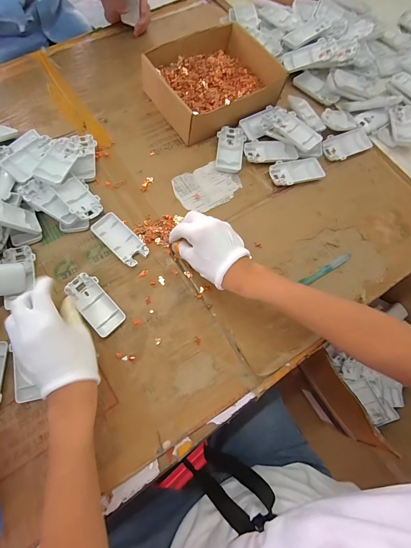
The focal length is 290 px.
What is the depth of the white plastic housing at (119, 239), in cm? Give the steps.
Endpoints: (95, 222), (137, 264)
True span ≈ 9.6 cm
Apparent span = √((137 − 95)² + (264 − 222)²) = 59 px
Distance from the camera = focal length × true span / apparent span = 290 × 9.6 / 59 = 47.2 cm
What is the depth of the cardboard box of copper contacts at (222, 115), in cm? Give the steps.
Endpoints: (156, 108), (268, 52)
True span ≈ 24.2 cm
Apparent span = √((268 − 156)² + (108 − 52)²) = 125 px
Distance from the camera = focal length × true span / apparent span = 290 × 24.2 / 125 = 56.1 cm
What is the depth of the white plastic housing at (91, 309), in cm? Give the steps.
Endpoints: (75, 278), (115, 330)
True span ≈ 9.8 cm
Apparent span = √((115 − 75)² + (330 − 278)²) = 66 px
Distance from the camera = focal length × true span / apparent span = 290 × 9.8 / 66 = 43.1 cm
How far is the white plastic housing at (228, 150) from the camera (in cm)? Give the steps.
Endpoints: (232, 127), (227, 173)
True span ≈ 8.6 cm
Apparent span = √((232 − 227)² + (173 − 127)²) = 46 px
Distance from the camera = focal length × true span / apparent span = 290 × 8.6 / 46 = 54.2 cm
